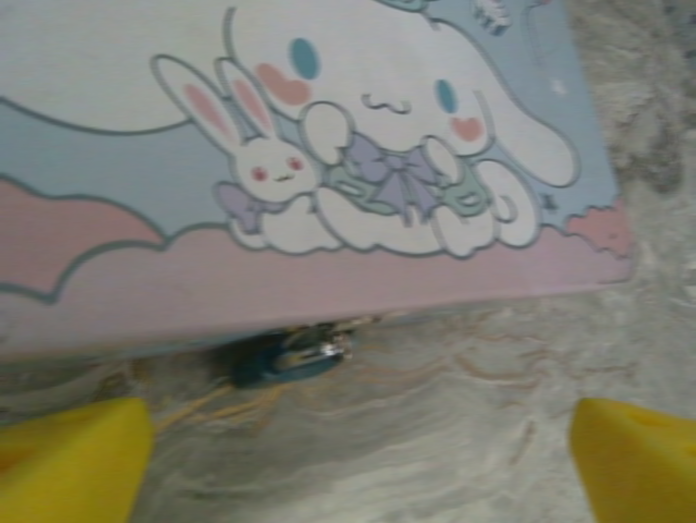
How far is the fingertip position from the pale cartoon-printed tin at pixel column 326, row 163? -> 5.6 cm
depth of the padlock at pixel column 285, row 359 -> 10.3 cm
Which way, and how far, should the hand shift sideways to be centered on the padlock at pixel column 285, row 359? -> 1.8 cm left
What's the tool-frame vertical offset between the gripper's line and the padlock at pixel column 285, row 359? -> 0.7 cm up
